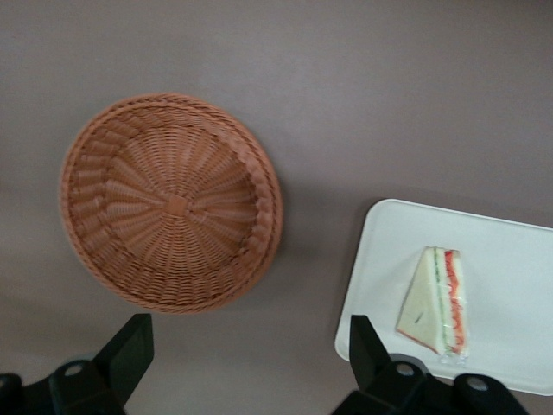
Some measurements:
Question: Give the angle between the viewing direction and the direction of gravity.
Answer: roughly 13°

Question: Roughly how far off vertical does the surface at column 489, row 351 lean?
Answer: roughly 90°

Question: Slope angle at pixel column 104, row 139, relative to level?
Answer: roughly 60°

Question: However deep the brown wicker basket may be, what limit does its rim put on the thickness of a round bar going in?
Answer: roughly 0.275 meters

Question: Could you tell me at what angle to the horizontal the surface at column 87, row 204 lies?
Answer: roughly 56°

